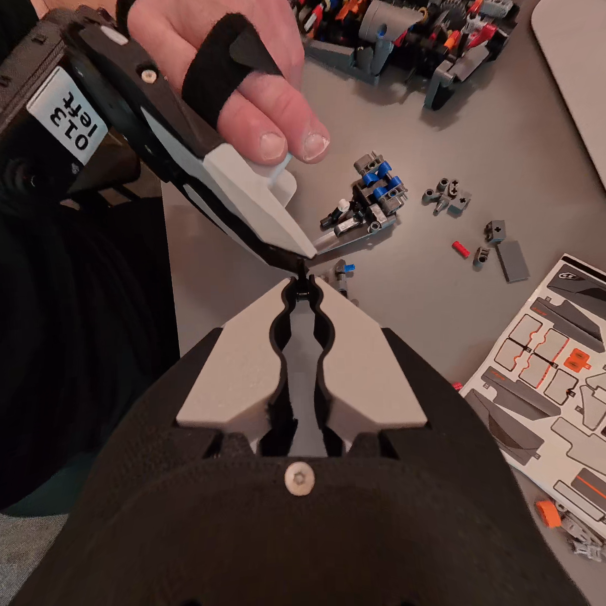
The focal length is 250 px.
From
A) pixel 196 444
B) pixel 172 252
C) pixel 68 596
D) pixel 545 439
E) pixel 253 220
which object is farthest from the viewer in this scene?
pixel 172 252

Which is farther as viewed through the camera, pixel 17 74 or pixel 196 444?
pixel 17 74

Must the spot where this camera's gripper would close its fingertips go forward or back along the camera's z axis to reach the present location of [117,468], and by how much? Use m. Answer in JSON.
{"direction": "back", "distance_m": 0.098}

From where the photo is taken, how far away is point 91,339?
0.925ft

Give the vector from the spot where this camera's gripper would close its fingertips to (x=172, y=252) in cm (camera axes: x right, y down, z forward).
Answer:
(-13.3, -3.7, 10.6)

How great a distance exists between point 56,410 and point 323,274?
300 mm

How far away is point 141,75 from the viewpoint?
0.107m

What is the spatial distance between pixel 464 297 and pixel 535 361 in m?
0.067

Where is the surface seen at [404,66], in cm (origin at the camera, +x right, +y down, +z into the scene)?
(9.8, -22.7, 24.5)

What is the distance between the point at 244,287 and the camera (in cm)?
24.3

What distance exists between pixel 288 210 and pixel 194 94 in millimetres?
137

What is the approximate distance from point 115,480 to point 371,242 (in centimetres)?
22.4

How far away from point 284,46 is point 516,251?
0.219m

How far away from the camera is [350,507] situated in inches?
1.80

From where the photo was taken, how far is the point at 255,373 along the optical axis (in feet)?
0.250

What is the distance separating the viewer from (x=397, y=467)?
0.168ft

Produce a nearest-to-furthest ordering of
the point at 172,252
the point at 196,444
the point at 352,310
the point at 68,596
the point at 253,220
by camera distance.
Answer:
the point at 68,596 < the point at 196,444 < the point at 352,310 < the point at 253,220 < the point at 172,252

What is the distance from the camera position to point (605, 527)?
0.561 feet

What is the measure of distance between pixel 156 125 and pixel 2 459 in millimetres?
310

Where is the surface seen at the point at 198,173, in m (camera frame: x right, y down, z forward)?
(-0.052, -0.065, 0.127)

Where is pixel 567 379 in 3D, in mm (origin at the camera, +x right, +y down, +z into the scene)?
(194, 56, 186)

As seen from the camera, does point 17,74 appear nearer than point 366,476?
No

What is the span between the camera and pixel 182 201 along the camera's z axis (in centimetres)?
26.7

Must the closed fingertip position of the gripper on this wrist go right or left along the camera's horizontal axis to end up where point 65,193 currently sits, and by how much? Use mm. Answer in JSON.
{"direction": "left", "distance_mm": 147}

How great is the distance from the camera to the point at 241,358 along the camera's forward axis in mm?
81

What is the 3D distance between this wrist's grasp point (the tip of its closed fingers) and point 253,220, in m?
0.045
